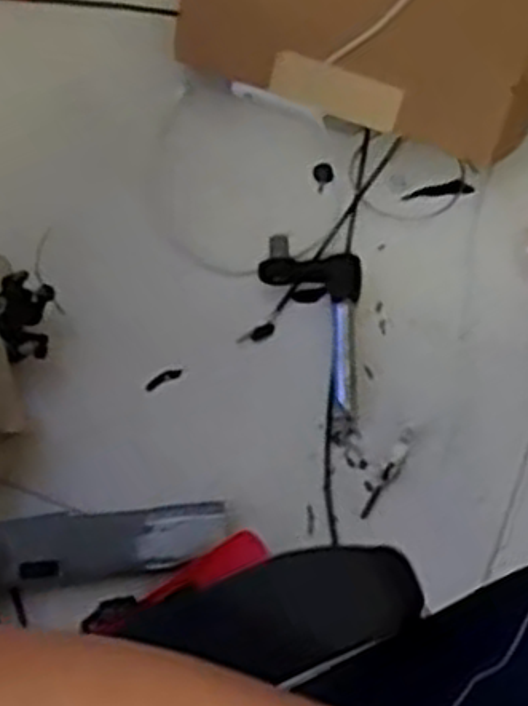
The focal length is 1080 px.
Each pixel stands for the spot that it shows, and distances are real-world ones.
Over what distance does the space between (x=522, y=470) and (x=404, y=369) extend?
151 mm

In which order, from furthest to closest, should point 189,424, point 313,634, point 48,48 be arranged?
point 48,48 → point 189,424 → point 313,634

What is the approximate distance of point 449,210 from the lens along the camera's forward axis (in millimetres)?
1131

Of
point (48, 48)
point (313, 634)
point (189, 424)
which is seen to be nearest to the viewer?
point (313, 634)

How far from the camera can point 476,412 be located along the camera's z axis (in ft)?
3.439

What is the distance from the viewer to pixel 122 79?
47.21 inches

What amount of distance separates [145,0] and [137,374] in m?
0.454

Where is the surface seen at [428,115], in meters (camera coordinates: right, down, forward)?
(0.173, -0.250, 1.120)

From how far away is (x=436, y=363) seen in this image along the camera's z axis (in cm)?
106.6

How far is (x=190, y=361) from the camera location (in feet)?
3.533

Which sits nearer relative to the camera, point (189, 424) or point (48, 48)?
point (189, 424)

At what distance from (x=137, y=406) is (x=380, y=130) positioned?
38.4cm

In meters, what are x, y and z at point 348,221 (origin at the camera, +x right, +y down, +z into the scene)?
(0.089, -0.138, 1.119)

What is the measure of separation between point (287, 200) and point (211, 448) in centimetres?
27.0

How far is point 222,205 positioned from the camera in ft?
3.684

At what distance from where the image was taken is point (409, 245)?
1117mm

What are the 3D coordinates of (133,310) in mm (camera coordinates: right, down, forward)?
(-128, -43, 1086)

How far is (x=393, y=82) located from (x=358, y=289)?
22.0 cm

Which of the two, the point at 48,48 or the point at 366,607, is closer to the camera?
the point at 366,607

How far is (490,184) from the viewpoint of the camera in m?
1.137

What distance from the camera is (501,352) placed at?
106.5cm

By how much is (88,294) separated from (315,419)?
256mm
